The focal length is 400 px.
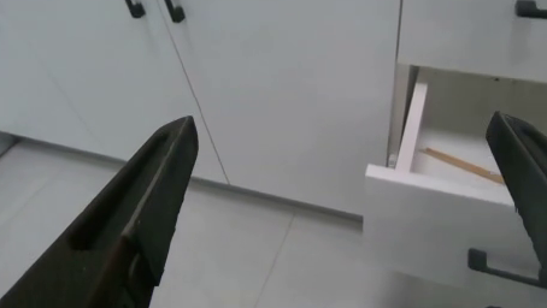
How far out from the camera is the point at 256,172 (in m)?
0.895

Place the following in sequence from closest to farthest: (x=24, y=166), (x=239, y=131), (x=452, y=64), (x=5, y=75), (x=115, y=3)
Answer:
(x=452, y=64), (x=115, y=3), (x=239, y=131), (x=5, y=75), (x=24, y=166)

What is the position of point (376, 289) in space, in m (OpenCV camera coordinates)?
(0.226, 0.299, 0.864)

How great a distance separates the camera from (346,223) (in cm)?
97.7

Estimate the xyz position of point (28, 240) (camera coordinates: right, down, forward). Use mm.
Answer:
(-636, 223, 1099)

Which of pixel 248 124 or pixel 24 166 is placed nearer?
pixel 248 124

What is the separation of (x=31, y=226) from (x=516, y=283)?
1.150m

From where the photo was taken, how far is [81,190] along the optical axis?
117.7 cm

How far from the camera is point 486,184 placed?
593 millimetres

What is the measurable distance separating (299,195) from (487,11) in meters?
0.558

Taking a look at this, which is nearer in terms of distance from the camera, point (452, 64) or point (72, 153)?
point (452, 64)

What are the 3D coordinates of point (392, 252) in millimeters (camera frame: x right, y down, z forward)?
(160, 133, 528)

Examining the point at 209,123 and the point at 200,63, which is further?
the point at 209,123

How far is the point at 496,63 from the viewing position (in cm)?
49.4

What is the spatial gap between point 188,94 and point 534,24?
58.5 centimetres

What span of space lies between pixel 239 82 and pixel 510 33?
431 mm

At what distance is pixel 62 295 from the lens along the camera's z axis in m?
0.075

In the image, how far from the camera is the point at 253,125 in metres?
0.778

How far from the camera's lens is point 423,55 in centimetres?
52.9

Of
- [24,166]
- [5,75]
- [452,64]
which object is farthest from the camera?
[24,166]

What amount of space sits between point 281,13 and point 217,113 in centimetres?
28.1

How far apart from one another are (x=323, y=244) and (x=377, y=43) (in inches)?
21.82

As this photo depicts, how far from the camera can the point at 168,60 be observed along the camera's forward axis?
73.0 centimetres
